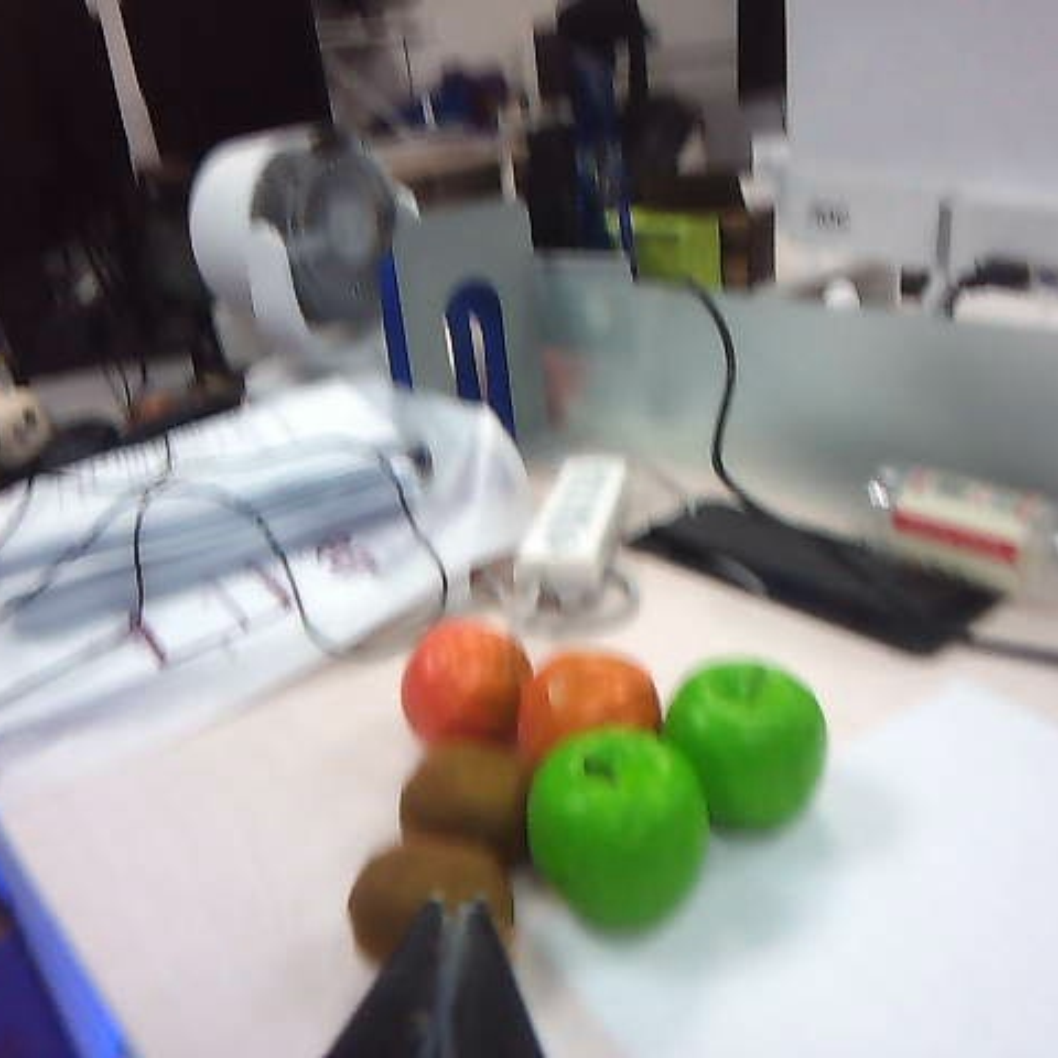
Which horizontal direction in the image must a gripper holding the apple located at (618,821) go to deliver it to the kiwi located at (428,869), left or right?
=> left
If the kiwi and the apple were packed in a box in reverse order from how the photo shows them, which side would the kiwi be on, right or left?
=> right
